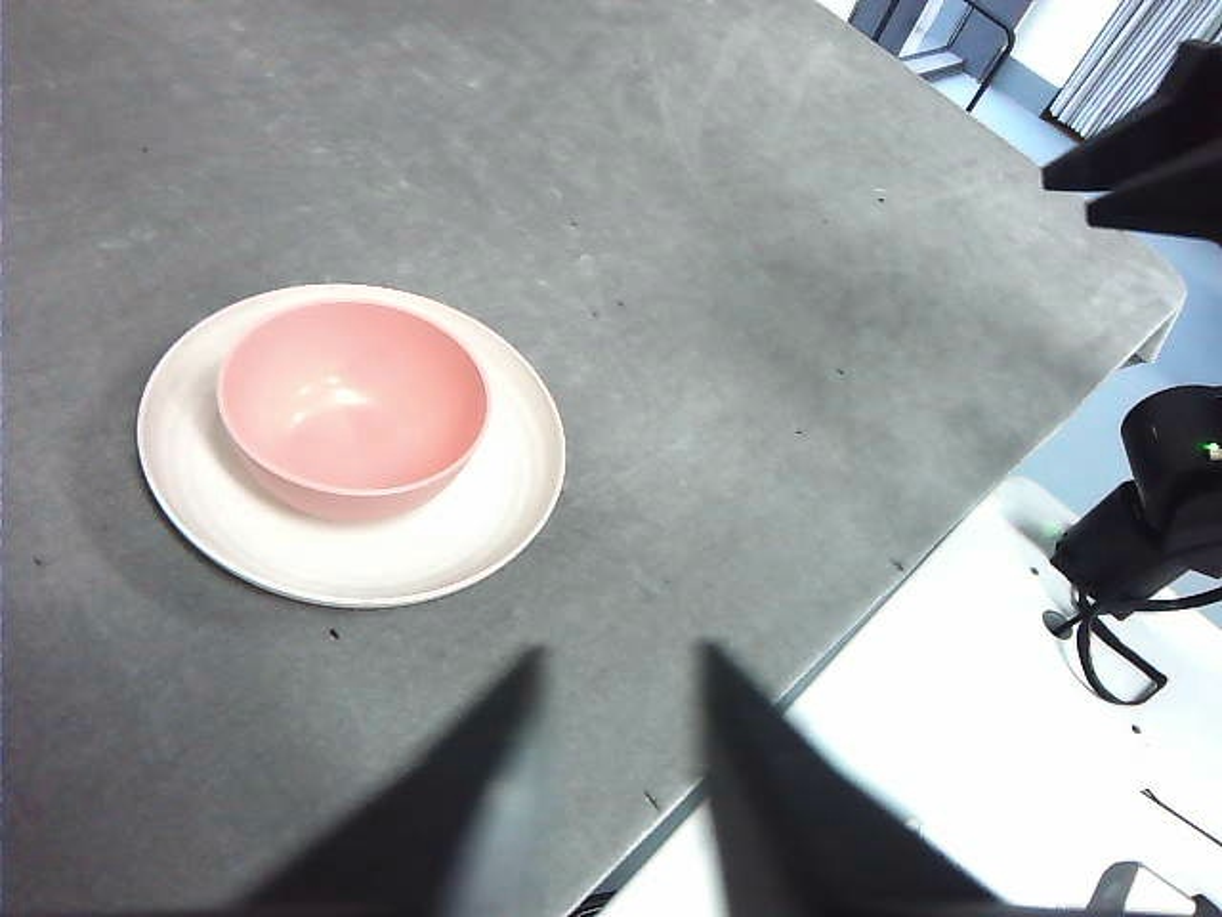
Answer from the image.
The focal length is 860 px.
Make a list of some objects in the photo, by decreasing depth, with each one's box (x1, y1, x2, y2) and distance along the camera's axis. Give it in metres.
pink bowl: [218, 302, 487, 522]; 0.464 m
white plate: [137, 285, 565, 608]; 0.459 m

